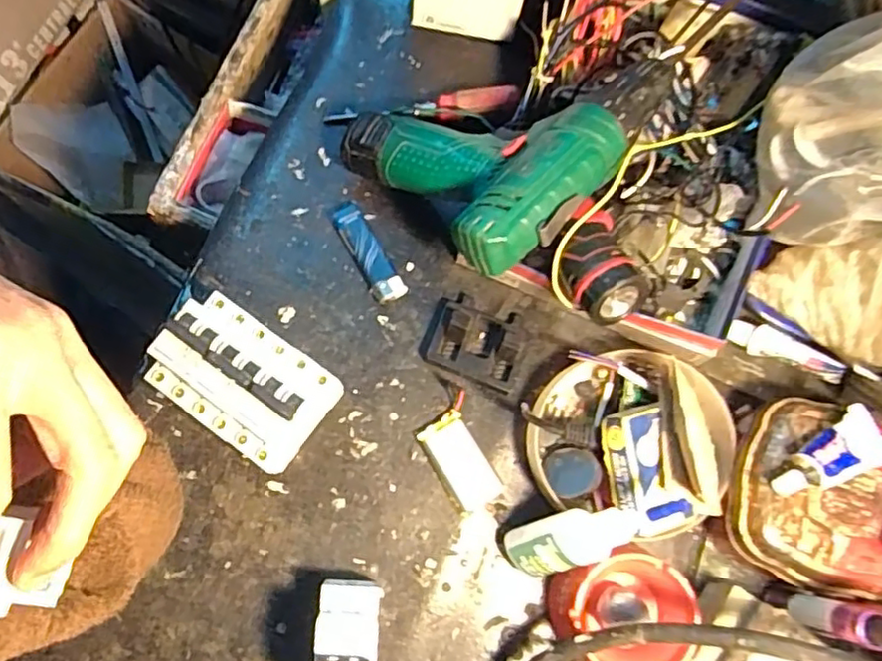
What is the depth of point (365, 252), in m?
0.480
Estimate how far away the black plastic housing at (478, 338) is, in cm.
46.6
